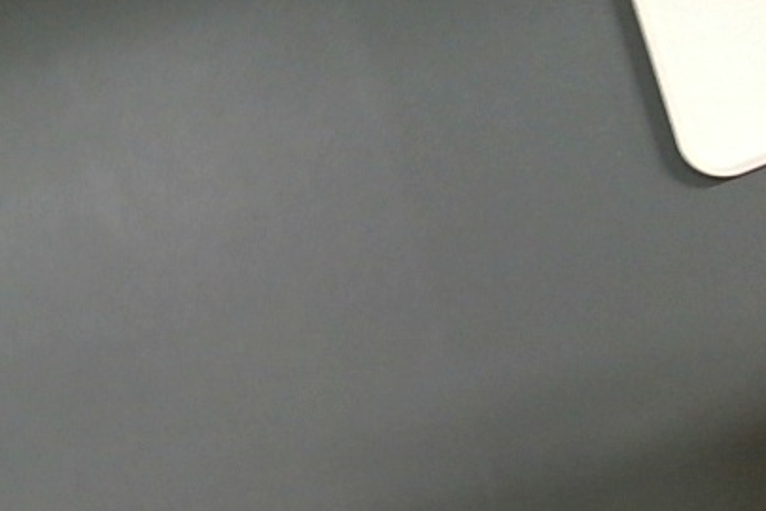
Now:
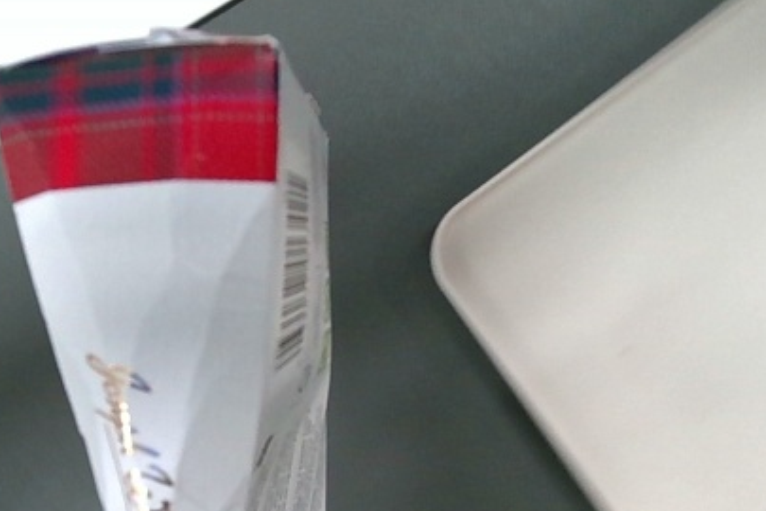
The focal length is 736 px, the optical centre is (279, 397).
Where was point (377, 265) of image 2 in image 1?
out of view
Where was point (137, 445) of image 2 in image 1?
out of view
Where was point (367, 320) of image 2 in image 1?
out of view
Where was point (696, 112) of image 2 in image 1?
out of view
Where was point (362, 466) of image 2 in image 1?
[481, 8]
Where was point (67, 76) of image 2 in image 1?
out of view
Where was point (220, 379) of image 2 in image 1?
out of view
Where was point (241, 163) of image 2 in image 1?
out of view
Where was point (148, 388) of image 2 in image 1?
out of view
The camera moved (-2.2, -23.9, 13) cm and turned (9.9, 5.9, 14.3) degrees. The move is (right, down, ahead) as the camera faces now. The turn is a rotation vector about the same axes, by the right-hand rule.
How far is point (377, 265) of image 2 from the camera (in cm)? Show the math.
Match in image 1: out of view, so can't triangulate
Depth by eye: about 42.7 cm
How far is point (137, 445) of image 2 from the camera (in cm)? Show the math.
Match in image 1: out of view, so can't triangulate
Depth by eye: about 9.6 cm
